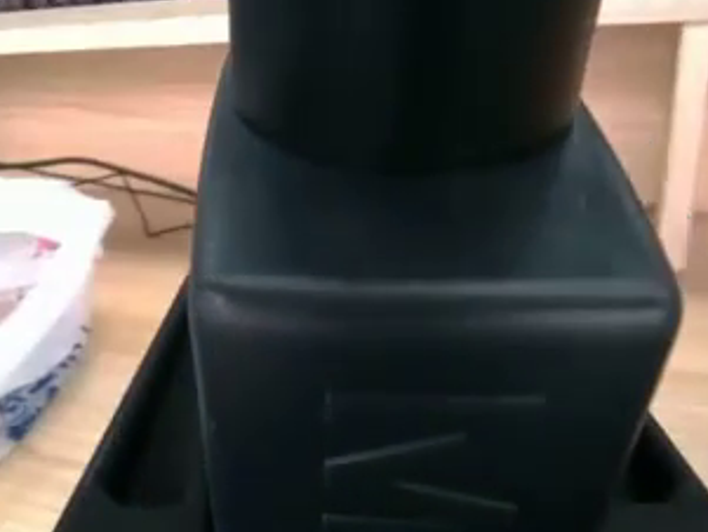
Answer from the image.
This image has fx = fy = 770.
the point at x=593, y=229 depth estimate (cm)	6.2
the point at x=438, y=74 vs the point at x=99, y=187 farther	point at x=99, y=187
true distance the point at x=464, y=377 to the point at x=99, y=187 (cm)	74.2
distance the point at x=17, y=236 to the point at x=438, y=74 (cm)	54.2
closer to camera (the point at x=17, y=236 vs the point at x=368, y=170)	point at x=368, y=170
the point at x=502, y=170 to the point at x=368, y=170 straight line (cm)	1.2
